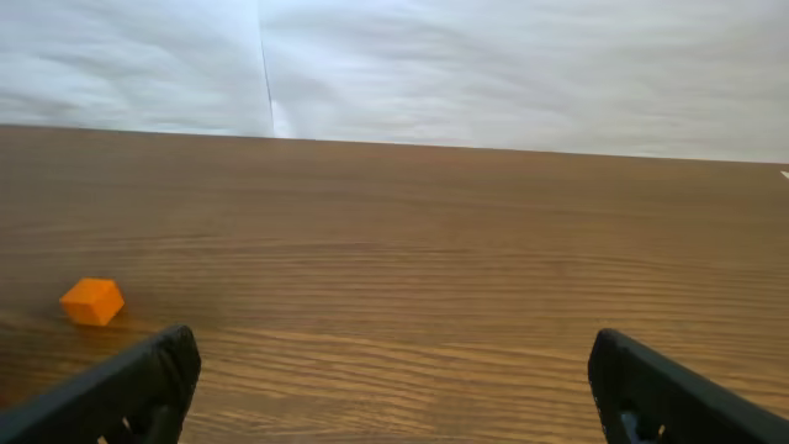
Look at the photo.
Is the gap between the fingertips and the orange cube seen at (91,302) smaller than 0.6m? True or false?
true
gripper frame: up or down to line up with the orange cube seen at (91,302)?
down
